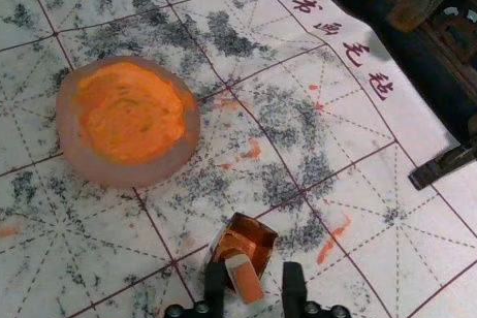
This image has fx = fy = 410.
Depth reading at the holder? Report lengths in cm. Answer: 21.1
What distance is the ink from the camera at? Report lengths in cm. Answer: 27.3
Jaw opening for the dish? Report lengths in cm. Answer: 9.3
